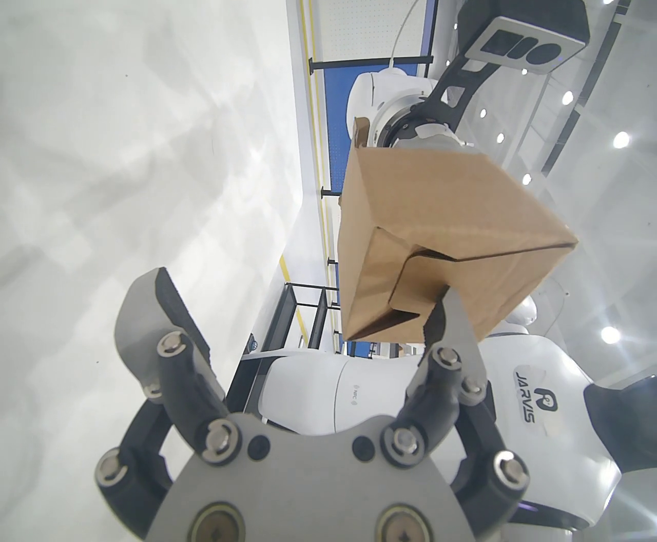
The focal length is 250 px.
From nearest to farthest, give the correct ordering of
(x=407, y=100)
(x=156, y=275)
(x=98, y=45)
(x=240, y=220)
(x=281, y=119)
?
(x=156, y=275) → (x=98, y=45) → (x=407, y=100) → (x=240, y=220) → (x=281, y=119)

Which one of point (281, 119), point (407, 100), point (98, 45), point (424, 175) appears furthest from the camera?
point (281, 119)

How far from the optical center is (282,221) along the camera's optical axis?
548mm

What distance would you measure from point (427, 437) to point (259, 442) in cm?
4.2

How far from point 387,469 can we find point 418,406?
2.0 centimetres

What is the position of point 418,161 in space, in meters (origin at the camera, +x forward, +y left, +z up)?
(0.125, -0.054, 0.059)

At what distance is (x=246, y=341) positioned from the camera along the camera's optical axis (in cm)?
43.2

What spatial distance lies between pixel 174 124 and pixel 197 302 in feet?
0.60

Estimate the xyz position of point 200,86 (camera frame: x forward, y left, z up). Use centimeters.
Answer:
(24.2, 11.6, 19.3)

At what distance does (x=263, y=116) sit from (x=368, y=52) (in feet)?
8.91

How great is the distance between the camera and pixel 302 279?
9.837 ft

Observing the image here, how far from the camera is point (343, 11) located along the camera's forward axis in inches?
80.84

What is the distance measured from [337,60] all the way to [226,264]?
293.5cm

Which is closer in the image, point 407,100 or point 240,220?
point 407,100

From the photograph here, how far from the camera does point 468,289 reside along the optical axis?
0.11 meters

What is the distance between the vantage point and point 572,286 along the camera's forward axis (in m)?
2.99

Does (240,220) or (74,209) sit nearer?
(74,209)

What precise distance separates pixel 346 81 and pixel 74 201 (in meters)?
3.08

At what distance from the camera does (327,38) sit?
2226 millimetres

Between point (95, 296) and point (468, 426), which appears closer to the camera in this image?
point (468, 426)

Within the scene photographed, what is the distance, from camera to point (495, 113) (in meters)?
4.66

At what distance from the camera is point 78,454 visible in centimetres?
15.8

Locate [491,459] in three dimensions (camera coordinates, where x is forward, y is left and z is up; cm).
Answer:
(6.3, -4.8, -5.0)
